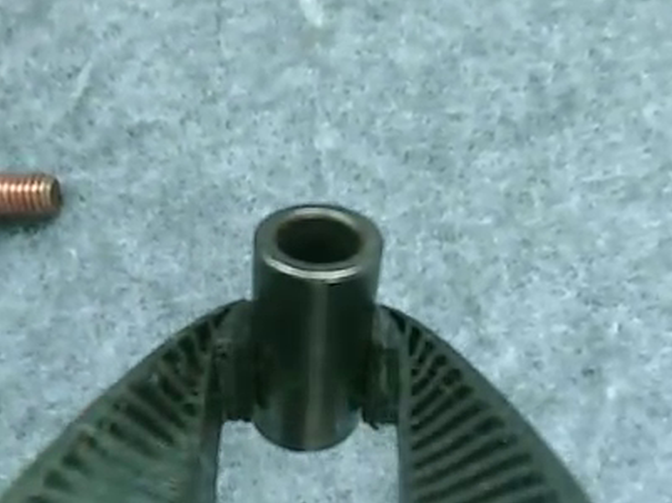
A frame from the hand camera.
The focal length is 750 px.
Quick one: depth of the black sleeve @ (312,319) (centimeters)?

10.1 cm

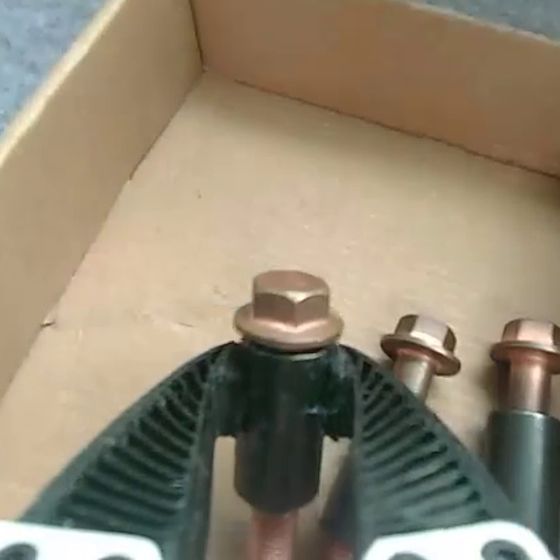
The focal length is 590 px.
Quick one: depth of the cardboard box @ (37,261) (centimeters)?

14.7 cm

